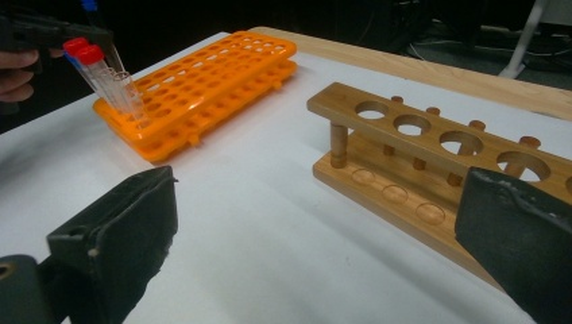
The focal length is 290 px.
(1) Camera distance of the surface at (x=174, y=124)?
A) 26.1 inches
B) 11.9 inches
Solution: B
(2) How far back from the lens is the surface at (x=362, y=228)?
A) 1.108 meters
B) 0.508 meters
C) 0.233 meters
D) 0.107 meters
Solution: C
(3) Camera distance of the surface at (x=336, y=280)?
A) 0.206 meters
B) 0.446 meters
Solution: A
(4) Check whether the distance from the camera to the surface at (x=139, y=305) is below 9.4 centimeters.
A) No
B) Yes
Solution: A
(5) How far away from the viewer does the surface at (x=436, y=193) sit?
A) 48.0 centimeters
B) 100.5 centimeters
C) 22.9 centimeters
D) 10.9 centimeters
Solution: C
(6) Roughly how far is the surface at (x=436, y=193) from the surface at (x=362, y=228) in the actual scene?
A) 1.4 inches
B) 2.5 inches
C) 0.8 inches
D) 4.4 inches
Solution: B
